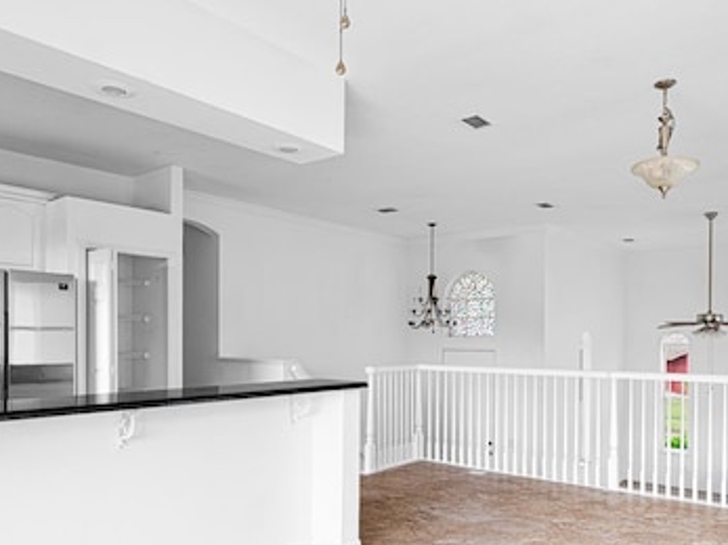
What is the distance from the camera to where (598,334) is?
9.80m

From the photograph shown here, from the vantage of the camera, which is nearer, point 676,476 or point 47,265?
point 47,265

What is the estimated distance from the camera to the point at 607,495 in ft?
16.5

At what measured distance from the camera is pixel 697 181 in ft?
19.6

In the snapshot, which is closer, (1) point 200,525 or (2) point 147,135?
(1) point 200,525

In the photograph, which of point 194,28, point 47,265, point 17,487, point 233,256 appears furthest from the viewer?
point 233,256

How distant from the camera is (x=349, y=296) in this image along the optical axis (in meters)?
8.60

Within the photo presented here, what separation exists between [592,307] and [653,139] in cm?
532

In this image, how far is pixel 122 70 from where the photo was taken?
9.07ft

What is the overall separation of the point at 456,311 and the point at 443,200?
8.90 feet

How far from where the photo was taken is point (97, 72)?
275 centimetres

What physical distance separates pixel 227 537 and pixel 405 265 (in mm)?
6645

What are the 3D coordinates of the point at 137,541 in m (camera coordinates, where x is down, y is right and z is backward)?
(1.19, -1.00, -2.86)

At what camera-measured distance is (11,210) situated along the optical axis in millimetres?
4913

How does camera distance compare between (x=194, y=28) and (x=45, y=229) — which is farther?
(x=45, y=229)

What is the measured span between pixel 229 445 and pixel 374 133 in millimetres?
2465

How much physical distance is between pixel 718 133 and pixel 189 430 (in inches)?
157

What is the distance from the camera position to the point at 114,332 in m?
5.12

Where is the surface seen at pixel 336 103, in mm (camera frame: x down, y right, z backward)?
(-914, -146, -3735)

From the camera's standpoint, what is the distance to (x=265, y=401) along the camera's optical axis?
11.5ft

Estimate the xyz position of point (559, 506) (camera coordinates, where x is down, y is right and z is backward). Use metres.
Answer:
(1.72, 1.44, -4.70)

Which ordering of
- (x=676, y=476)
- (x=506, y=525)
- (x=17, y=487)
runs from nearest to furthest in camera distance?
(x=17, y=487)
(x=506, y=525)
(x=676, y=476)

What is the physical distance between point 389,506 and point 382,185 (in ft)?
9.73
